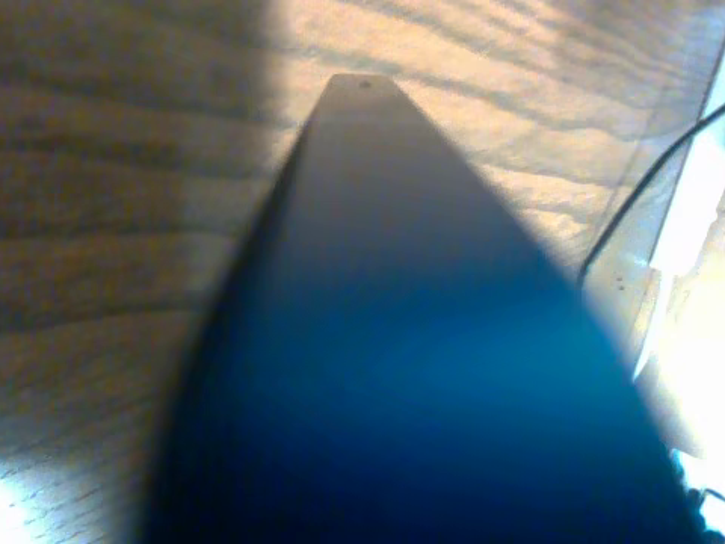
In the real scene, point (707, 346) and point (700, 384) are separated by 6.7 centimetres, point to point.
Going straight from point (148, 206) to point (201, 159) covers 1.2 centimetres.
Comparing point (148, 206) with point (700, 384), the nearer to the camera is point (148, 206).
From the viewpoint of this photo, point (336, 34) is 9.7 centimetres away.
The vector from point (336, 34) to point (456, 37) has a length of 4.4 centimetres.
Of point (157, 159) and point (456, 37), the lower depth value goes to point (157, 159).
